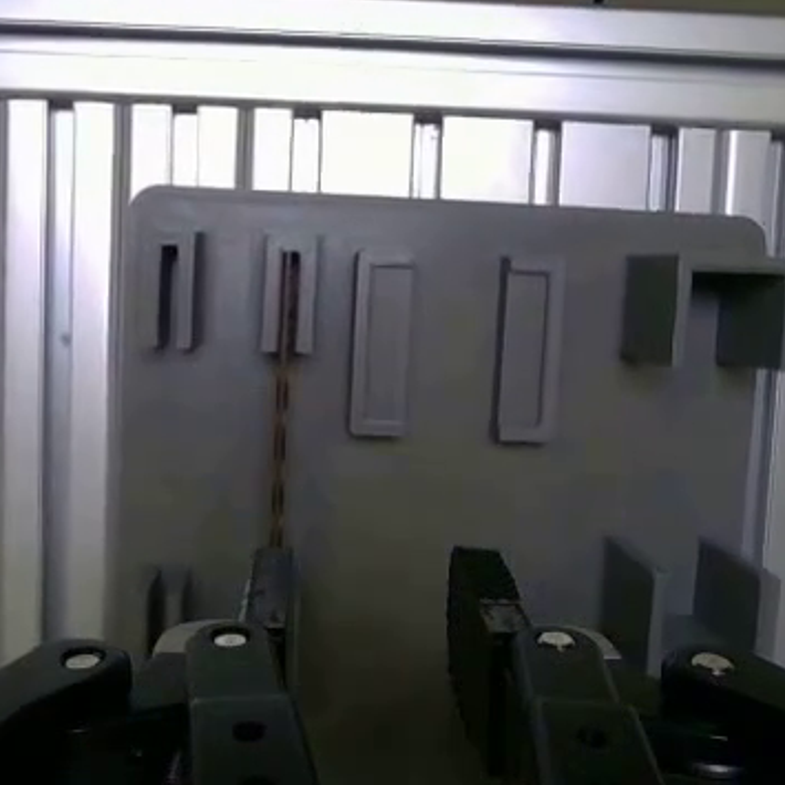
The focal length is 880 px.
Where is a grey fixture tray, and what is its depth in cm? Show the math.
Pixel: (527, 381)
Endpoints: (119, 486), (744, 517)
Apparent span = sqrt((744 - 119)^2 + (517 - 486)^2) = 626 px
True span: about 20.7 cm
Distance from the camera = focal length * true span / apparent span = 880 * 20.7 / 626 = 29.1 cm
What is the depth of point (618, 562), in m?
0.278
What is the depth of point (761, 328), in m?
0.260
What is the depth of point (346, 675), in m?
0.288
